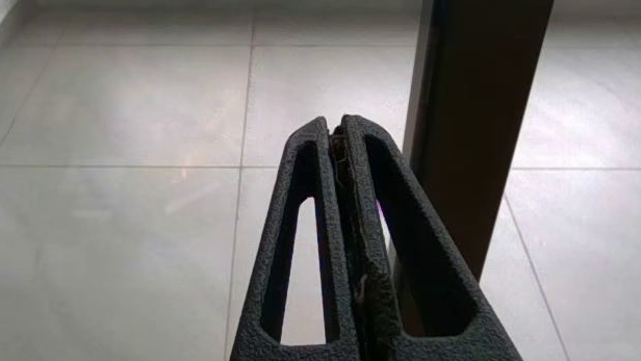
Give the 3D distance separating the point at x=445, y=173 and the point at x=495, y=123. Measure in cm. Roughly is fine.
7 cm
What's the range from the camera to the point at x=445, y=173? Measure in cm. Roughly is fine.
63 cm
Kindly provide the distance between the point at x=463, y=88 and the point at x=437, y=123. Measure in cm. Roughly is fine.
4 cm
How far from the camera would you say the point at x=495, y=123 is? Measure in cm. Roughly is fine.
58 cm
Give me the depth of the point at x=482, y=79. Measure in cm. Roughly is fine.
56 cm
